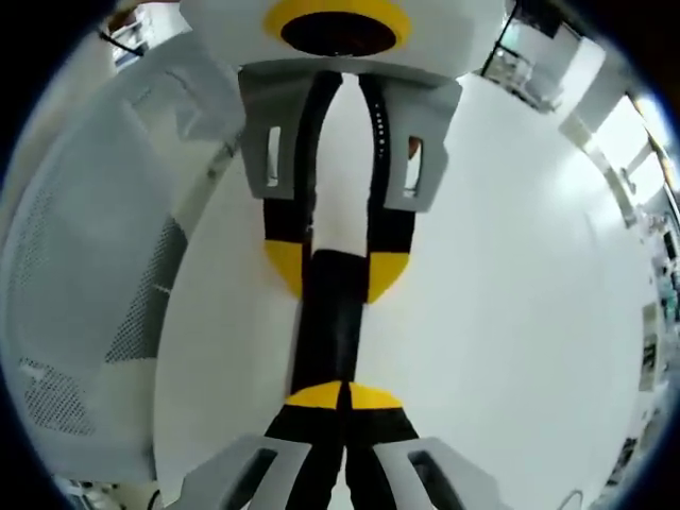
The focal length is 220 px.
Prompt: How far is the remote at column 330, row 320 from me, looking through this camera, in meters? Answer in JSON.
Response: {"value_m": 0.135}

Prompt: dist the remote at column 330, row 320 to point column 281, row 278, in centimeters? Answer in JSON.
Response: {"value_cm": 4.7}

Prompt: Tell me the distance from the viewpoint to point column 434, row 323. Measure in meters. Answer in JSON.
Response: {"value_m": 0.149}

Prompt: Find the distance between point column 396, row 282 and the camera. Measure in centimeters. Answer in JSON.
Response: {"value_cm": 15.7}

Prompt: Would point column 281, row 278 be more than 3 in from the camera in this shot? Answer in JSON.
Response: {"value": true}

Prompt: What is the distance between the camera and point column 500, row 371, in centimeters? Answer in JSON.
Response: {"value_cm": 13.9}

